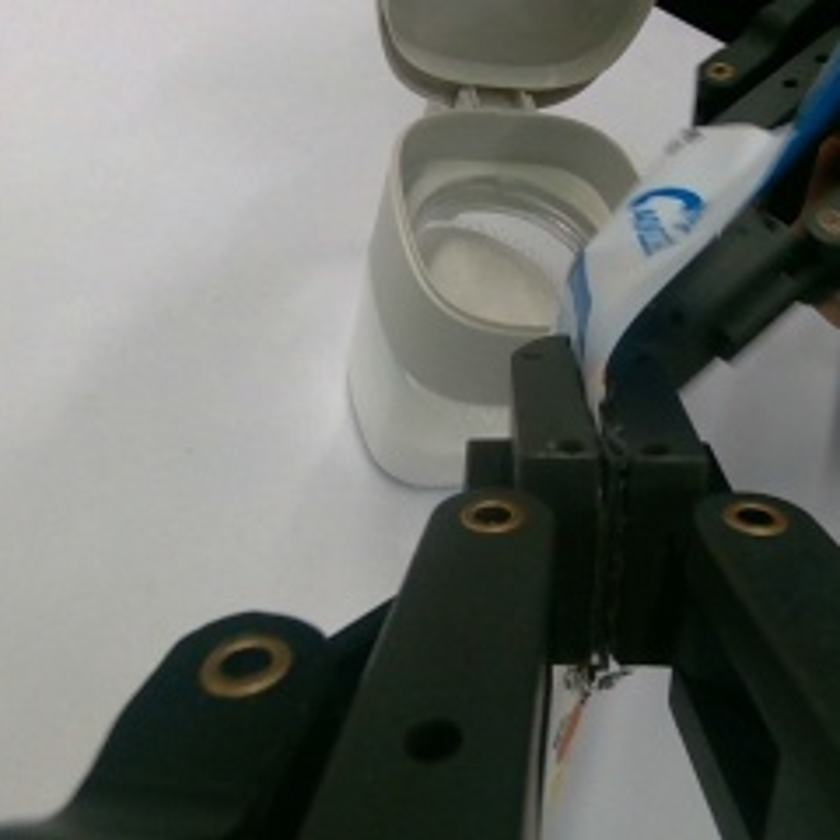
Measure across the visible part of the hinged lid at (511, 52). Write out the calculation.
Actual span ~ 6.7 cm
Opposite edges: (386, 52), (621, 52)
Span in the image = 621 - 386 = 235 px
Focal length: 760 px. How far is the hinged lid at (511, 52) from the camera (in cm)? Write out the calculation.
Distance = focal length * actual span / span in the image = 760 * 6.7 / 235 = 21.7 cm
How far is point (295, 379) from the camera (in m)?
0.273
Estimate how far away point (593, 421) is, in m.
0.097
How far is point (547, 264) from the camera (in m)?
0.248
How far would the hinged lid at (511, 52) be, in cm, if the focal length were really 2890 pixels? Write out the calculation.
Distance = focal length * actual span / span in the image = 2890 * 6.7 / 235 = 82.4 cm
